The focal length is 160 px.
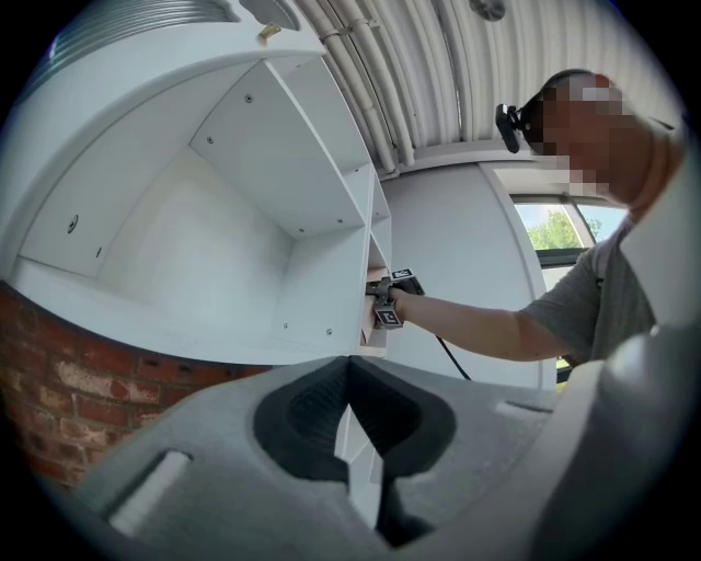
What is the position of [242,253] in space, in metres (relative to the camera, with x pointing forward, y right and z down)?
(0.344, -0.253, -0.058)

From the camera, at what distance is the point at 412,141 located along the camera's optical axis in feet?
3.821

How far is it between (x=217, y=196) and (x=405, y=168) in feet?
4.734

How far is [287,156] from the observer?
250 mm

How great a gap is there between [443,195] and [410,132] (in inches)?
25.45

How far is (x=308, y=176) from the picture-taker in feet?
0.962

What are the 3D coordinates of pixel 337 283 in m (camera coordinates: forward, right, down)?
(0.374, -0.030, 0.011)

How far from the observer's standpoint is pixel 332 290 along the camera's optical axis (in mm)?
371

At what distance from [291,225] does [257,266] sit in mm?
152

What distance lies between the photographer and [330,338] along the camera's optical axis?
328 millimetres

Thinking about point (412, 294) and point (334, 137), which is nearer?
point (412, 294)

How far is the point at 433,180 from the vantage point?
1.169 meters

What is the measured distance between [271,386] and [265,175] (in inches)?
14.81

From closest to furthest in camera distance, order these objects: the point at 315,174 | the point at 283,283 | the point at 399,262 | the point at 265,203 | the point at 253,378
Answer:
the point at 253,378 < the point at 315,174 < the point at 265,203 < the point at 283,283 < the point at 399,262

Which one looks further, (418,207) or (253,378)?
(418,207)

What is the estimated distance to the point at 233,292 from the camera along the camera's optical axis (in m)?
0.320

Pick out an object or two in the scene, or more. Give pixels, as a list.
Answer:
- window [553, 229]

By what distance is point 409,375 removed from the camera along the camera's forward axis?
79 mm
